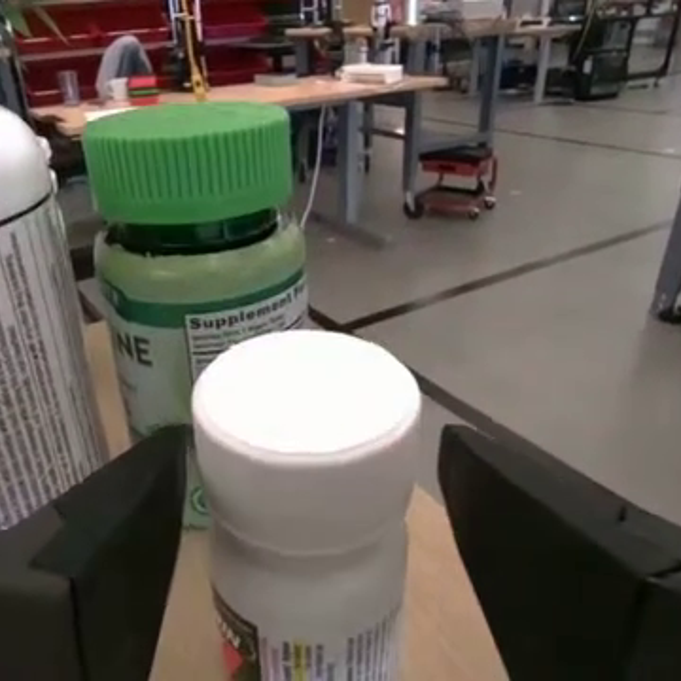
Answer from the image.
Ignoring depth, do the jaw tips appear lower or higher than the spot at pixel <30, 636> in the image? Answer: higher
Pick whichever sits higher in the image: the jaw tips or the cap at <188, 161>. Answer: the cap at <188, 161>
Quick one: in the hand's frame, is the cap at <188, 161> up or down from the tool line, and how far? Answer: up 48 mm
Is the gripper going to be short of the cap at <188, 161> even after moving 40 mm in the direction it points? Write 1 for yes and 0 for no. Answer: 0
